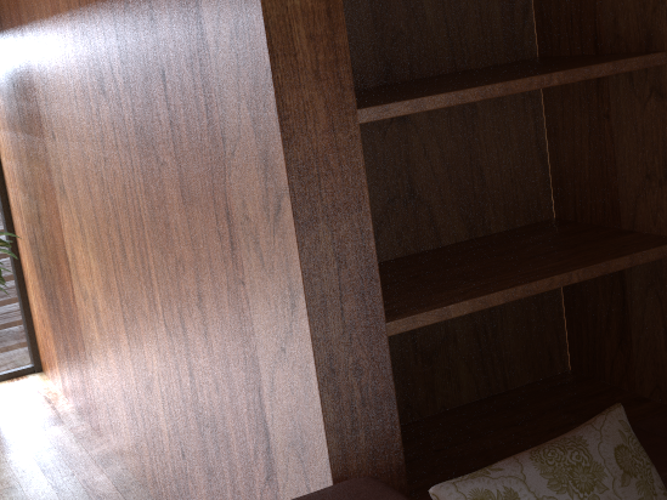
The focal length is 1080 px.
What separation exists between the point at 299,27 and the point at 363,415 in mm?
681

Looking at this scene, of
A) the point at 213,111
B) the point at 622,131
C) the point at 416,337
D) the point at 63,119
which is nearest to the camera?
the point at 213,111

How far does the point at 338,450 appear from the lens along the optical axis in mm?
1888

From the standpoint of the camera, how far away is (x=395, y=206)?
2359mm

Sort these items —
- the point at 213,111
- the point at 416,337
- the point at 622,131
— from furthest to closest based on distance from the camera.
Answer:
1. the point at 416,337
2. the point at 622,131
3. the point at 213,111

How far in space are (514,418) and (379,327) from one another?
0.64 m

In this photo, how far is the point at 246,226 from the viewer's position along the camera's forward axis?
6.56 feet

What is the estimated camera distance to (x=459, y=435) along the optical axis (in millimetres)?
2338

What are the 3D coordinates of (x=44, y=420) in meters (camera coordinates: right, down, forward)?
(-1.08, 0.64, 4.02)

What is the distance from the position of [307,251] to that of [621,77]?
2.80 ft

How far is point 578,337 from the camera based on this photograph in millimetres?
2577

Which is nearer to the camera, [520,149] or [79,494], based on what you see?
[520,149]

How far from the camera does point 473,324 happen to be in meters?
2.49

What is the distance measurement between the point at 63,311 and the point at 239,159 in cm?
212

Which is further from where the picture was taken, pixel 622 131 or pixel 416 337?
pixel 416 337

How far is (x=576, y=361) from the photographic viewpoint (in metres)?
2.61

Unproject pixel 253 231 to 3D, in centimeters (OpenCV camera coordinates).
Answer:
(-15, -3, 197)

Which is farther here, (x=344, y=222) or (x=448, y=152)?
(x=448, y=152)

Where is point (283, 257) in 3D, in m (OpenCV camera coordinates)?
(-0.09, 0.01, 1.87)

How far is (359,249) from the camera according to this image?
6.08ft

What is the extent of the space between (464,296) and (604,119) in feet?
1.95

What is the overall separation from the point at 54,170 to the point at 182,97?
1460 millimetres

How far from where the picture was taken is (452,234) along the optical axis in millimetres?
2436
